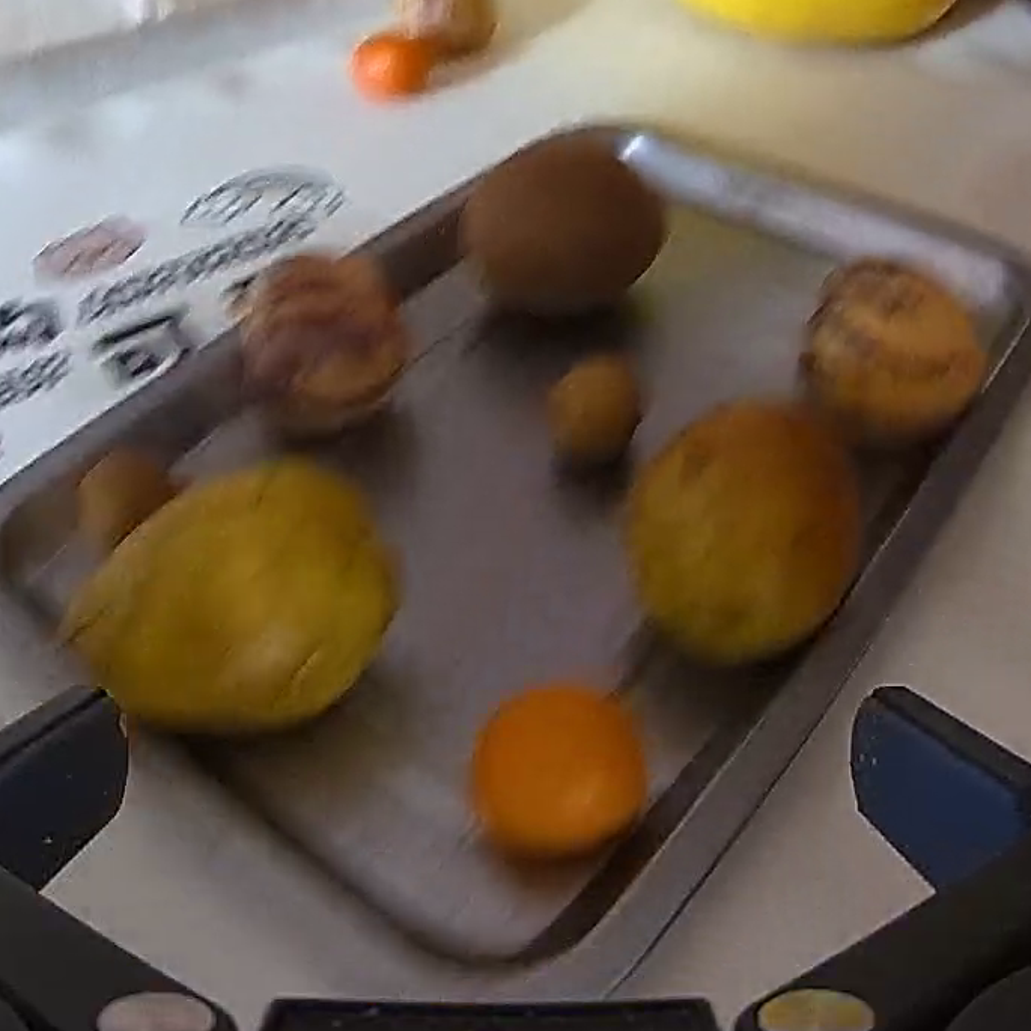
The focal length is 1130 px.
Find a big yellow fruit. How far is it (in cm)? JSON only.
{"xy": [244, 595], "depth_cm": 22.0}
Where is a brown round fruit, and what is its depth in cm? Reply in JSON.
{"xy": [563, 226], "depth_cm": 34.0}
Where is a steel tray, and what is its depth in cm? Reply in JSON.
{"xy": [974, 249], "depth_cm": 35.9}
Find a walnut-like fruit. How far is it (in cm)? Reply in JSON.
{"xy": [450, 8], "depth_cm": 50.1}
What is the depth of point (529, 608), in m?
0.277
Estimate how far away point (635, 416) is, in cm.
30.5
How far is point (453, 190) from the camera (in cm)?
40.4
